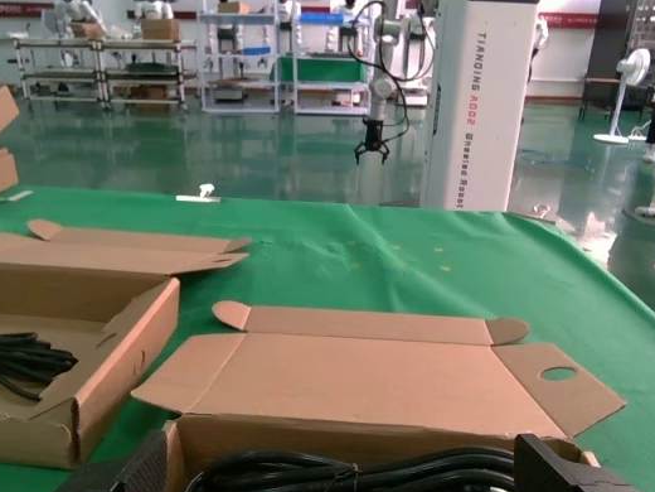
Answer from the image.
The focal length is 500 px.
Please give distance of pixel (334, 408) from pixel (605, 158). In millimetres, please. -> Straight-line distance, pixel (334, 408) to pixel (605, 158): 4332 mm.
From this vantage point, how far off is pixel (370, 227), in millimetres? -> From where the picture was taken, pixel (370, 227) is about 720 mm away.
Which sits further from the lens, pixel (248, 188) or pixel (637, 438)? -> Comparing how far pixel (637, 438) and pixel (248, 188) are from the camera, the farther is pixel (248, 188).
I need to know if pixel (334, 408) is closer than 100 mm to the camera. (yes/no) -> no
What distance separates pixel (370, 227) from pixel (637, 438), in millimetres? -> The distance separating pixel (370, 227) and pixel (637, 438) is roughly 436 mm.
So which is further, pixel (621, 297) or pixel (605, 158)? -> Depth comparison of pixel (621, 297) and pixel (605, 158): the farther is pixel (605, 158).
